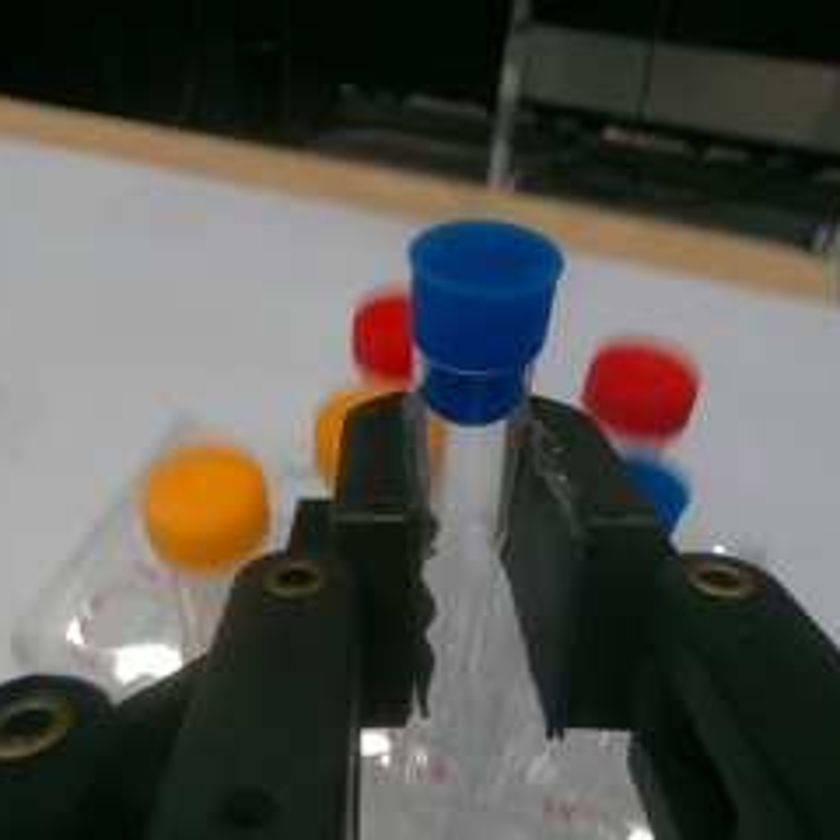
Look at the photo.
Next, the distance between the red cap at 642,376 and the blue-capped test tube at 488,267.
About 84 mm.

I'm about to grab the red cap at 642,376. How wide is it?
About 20 mm.

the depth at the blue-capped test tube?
About 67 mm.

